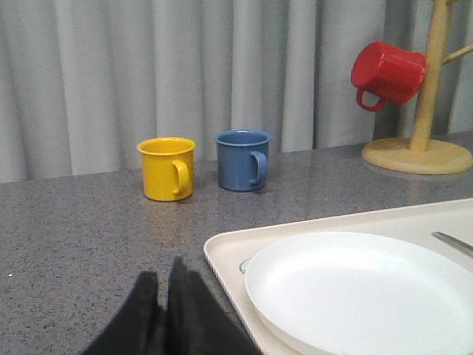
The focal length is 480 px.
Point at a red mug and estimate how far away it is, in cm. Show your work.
Location: (387, 70)
Edges: (352, 68), (418, 89)
Apparent size = √((418 - 352)² + (89 - 68)²) = 69 px
True size ≈ 10.1 cm
Depth = focal length × true size / apparent size = 480 × 10.1 / 69 = 70.3 cm
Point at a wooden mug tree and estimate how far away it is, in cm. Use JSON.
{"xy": [419, 155], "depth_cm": 72.7}
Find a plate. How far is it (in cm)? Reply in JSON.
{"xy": [373, 305], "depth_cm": 39.7}
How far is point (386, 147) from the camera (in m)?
0.782
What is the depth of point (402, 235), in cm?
51.4
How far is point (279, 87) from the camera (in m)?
0.786
